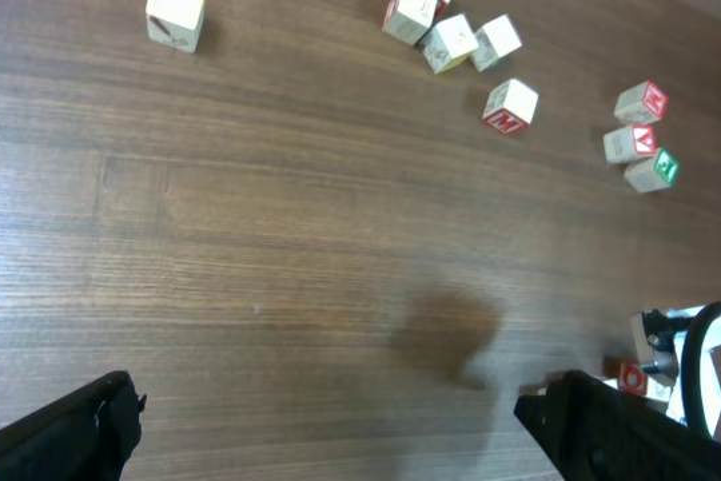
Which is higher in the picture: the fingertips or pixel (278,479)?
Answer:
the fingertips
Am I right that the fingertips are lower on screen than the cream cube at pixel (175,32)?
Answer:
yes
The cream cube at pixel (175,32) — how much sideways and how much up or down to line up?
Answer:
113 mm left, then 71 mm up
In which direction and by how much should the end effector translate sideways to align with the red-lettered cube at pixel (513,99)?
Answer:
138 mm right
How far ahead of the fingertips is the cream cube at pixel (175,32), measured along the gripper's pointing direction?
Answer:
242 mm
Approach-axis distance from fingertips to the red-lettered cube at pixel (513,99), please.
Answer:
308 mm
